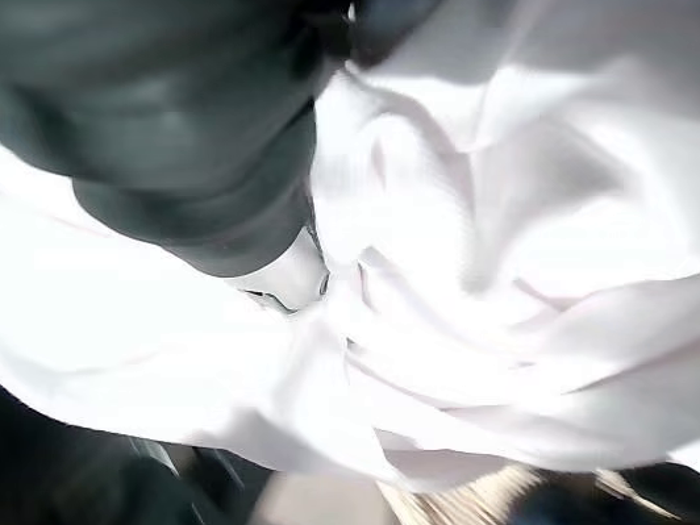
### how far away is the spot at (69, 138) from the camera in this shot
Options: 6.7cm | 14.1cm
6.7cm

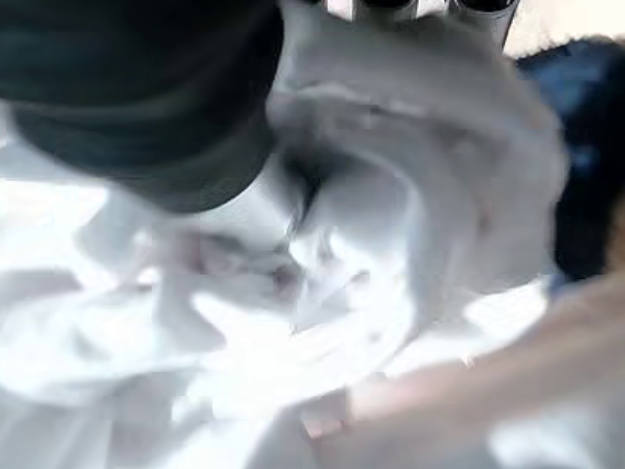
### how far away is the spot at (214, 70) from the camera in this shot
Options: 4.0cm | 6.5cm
6.5cm

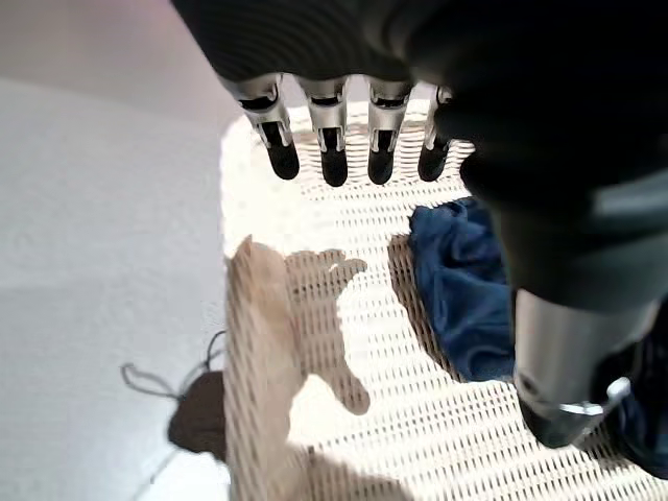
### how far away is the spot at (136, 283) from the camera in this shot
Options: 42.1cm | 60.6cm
60.6cm

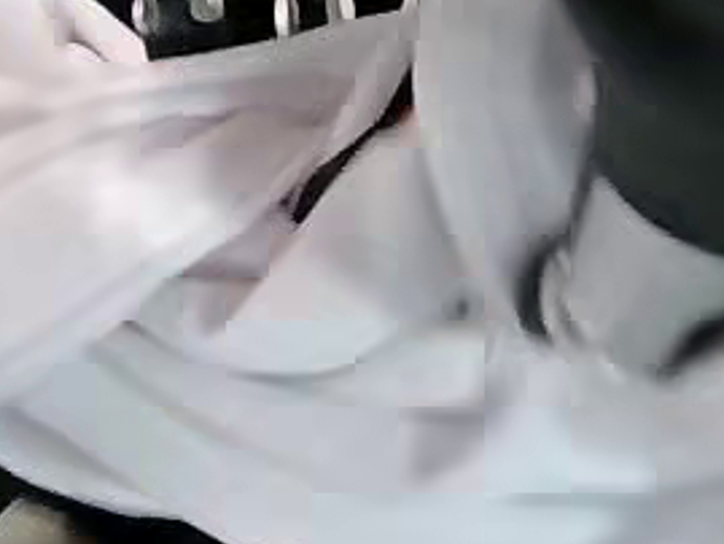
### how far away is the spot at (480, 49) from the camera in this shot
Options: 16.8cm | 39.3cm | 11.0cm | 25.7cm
11.0cm

